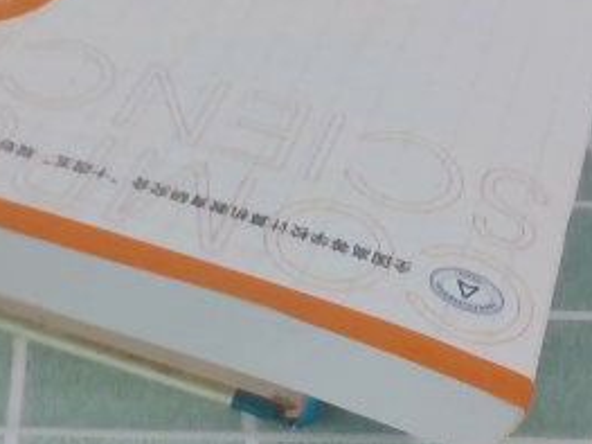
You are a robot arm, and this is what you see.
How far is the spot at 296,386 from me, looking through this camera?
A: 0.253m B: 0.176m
A
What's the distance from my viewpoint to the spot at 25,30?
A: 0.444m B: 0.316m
B
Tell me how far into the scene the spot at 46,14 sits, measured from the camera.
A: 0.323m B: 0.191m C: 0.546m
A
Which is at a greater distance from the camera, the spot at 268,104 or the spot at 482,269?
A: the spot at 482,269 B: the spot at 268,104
B
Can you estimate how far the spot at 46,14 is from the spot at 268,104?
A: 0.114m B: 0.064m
B
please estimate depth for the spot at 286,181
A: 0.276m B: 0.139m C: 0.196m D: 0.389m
A
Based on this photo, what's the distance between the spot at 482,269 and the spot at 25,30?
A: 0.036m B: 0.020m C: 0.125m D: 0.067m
C
